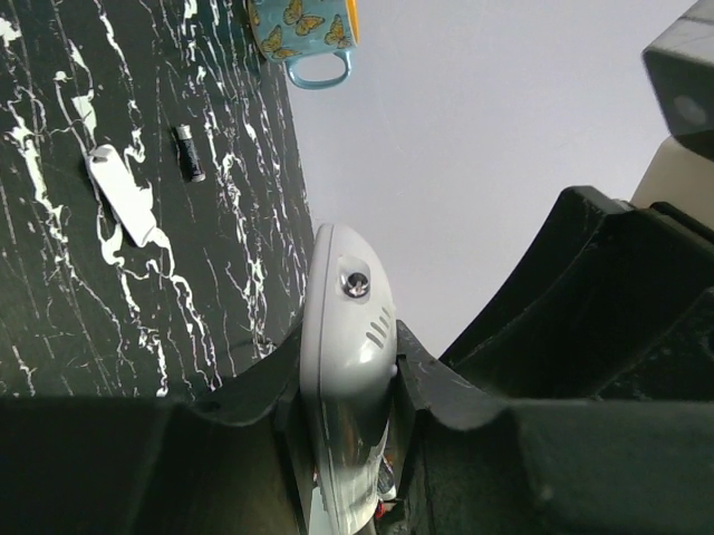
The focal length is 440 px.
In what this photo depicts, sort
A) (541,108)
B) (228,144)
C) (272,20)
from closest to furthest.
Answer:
(228,144) < (272,20) < (541,108)

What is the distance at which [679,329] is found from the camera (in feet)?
0.38

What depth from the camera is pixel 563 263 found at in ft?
0.48

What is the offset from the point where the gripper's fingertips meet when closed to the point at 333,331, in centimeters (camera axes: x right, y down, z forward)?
(-0.3, -0.8, -6.6)

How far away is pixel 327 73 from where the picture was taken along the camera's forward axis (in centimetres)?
62.5

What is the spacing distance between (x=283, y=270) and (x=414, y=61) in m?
0.38

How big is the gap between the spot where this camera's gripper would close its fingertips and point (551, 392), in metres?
0.09

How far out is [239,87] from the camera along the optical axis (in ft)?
1.48

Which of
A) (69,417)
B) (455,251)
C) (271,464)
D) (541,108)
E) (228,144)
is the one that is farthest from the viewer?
(455,251)

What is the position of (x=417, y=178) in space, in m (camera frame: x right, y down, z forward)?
(0.096, -0.151, 0.707)

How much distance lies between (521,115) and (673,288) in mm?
598

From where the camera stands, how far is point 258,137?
492mm

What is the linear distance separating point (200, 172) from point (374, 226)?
0.43 m

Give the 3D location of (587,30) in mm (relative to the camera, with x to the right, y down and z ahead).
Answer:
(322, -339, 605)

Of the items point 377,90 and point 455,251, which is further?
point 455,251

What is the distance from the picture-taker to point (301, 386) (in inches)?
3.50

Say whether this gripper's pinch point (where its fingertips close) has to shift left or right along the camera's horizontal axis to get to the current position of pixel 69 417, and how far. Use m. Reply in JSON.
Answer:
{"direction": "left", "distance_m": 0.020}

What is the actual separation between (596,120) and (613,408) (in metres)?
0.73

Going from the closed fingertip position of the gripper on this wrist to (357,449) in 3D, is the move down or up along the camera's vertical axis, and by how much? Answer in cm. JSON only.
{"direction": "down", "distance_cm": 2.0}

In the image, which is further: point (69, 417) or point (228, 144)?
point (228, 144)

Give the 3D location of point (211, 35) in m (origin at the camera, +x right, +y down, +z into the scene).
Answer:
(-0.136, -0.219, 0.398)

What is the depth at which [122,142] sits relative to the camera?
264mm

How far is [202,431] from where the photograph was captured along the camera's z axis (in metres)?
0.04

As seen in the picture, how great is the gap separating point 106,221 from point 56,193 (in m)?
0.04

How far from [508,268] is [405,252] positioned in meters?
0.18

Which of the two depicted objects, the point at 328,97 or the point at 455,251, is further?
the point at 455,251

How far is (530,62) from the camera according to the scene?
62.9cm
